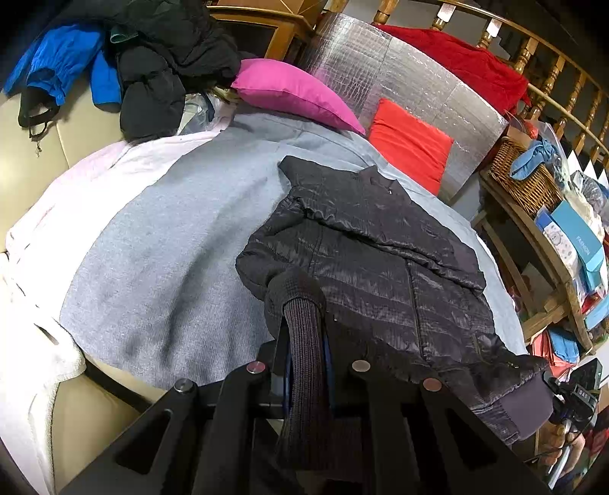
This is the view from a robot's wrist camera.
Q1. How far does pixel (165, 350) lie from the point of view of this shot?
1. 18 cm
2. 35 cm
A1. 1. 18 cm

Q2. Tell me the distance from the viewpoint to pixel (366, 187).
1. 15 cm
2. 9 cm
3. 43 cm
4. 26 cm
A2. 3. 43 cm

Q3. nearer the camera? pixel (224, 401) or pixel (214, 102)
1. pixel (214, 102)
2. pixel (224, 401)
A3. 2. pixel (224, 401)

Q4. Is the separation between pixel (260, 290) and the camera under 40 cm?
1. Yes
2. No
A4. 1. Yes

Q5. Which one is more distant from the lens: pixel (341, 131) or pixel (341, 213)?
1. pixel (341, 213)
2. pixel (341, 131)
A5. 2. pixel (341, 131)

